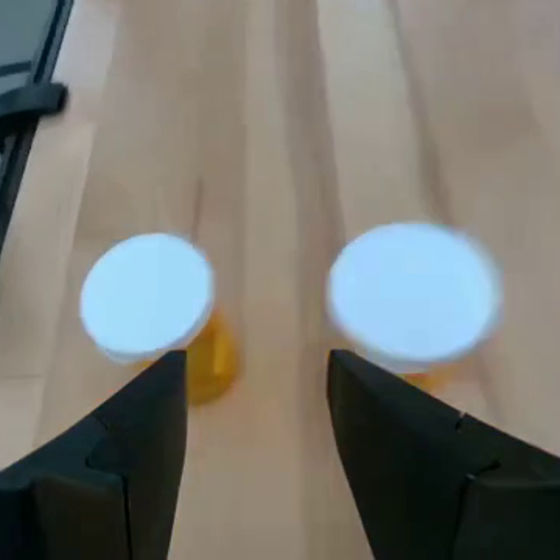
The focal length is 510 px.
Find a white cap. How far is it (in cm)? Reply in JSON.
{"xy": [414, 293], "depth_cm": 14.3}
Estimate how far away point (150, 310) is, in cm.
16.1
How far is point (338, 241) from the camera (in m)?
0.232
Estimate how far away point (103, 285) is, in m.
0.170
